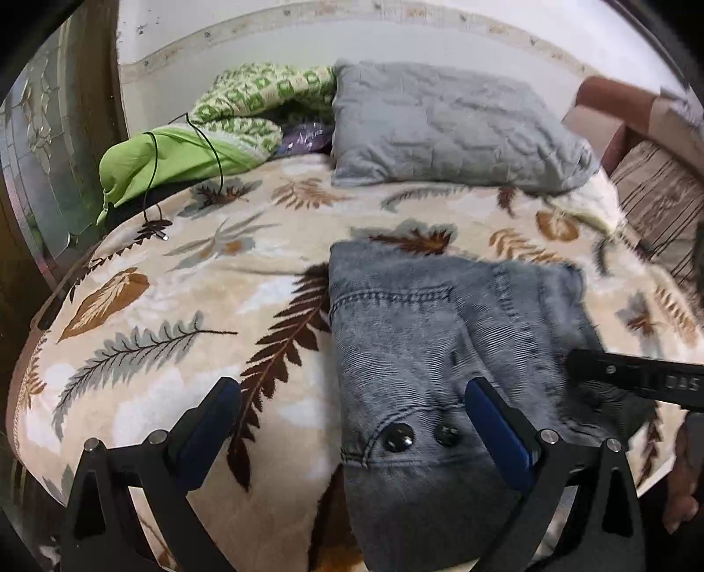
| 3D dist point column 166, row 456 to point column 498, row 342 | 17cm |
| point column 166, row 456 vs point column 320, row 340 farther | point column 320, row 340 |
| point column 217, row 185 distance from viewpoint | 46cm |
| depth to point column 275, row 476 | 13cm |
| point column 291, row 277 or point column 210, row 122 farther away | point column 210, row 122 |
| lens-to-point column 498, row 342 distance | 14cm |
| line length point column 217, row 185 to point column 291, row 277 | 36cm |
